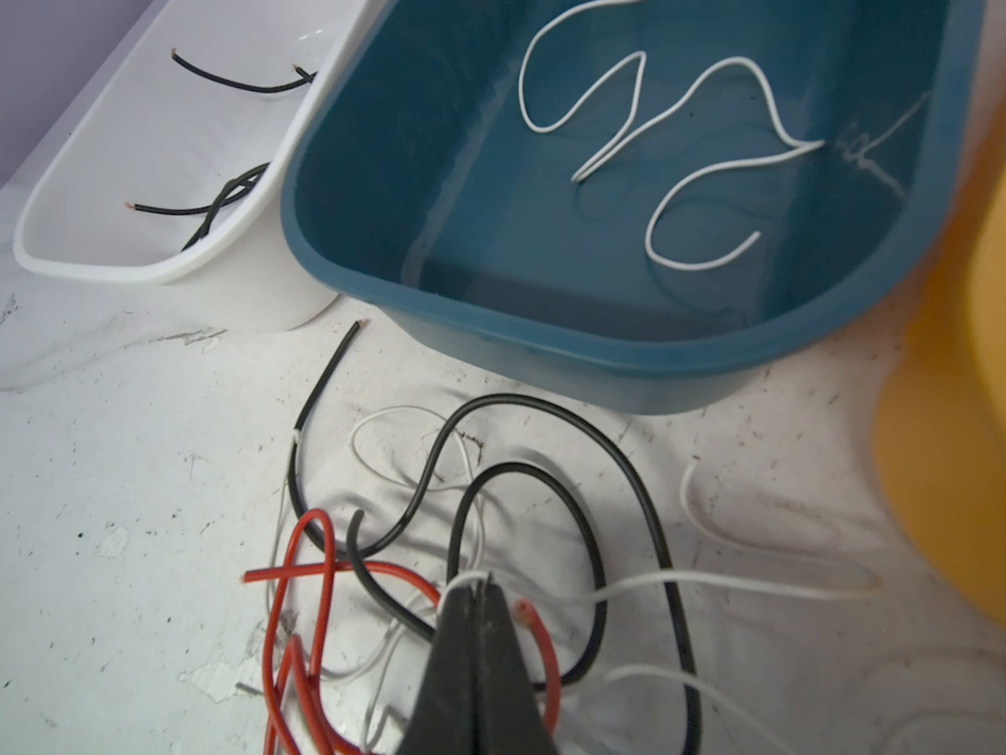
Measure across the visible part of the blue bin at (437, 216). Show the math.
Actual size ≈ 15.4 cm
Edge pixels: (281, 206), (948, 206)
Apparent size = 948 − 281 = 667 px
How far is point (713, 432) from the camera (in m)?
0.129
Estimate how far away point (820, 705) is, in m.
0.100
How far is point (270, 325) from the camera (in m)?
0.194
